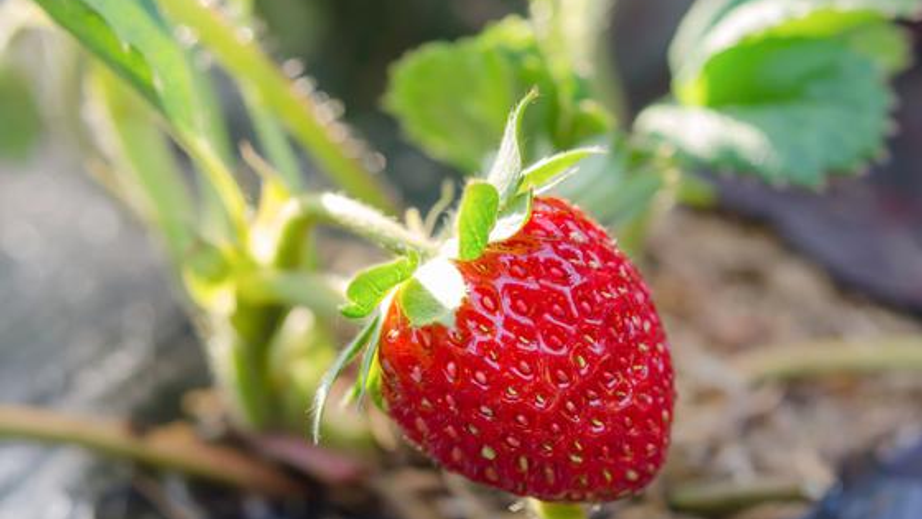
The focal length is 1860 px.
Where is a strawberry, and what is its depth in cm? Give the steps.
Position in the image: (516, 340)
Edge pixels: (348, 205), (631, 491)
Apparent size = sqrt((631 - 348)^2 + (491 - 205)^2) = 402 px
Physical size: about 4.5 cm
Depth = focal length * physical size / apparent size = 1860 * 4.5 / 402 = 20.8 cm
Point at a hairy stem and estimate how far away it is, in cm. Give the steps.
Position in the image: (358, 223)
Edge pixels: (292, 201), (435, 247)
Apparent size = sqrt((435 - 292)^2 + (247 - 201)^2) = 150 px
Physical size: about 1.8 cm
Depth = focal length * physical size / apparent size = 1860 * 1.8 / 150 = 22.3 cm
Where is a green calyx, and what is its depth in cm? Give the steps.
Position in the image: (442, 274)
Edge pixels: (313, 425), (573, 149)
Apparent size = sqrt((573 - 313)^2 + (425 - 149)^2) = 379 px
Physical size: about 4.1 cm
Depth = focal length * physical size / apparent size = 1860 * 4.1 / 379 = 20.1 cm
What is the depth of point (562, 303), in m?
0.208
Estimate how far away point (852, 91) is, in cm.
26.8
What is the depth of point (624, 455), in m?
0.216
